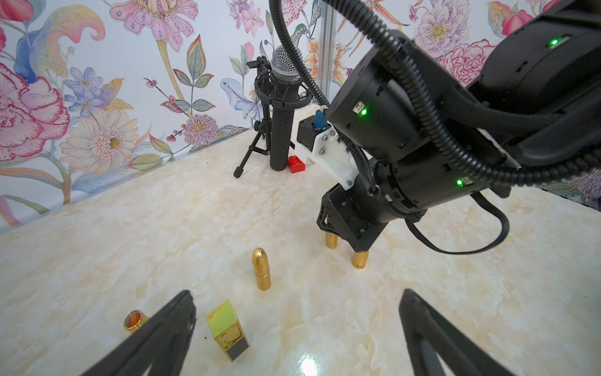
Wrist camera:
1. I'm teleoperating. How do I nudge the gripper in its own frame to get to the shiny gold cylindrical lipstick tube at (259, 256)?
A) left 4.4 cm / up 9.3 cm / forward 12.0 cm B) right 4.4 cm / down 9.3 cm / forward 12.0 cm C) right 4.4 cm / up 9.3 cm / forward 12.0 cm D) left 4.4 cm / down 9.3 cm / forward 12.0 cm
D
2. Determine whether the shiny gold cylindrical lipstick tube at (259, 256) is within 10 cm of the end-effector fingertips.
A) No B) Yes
A
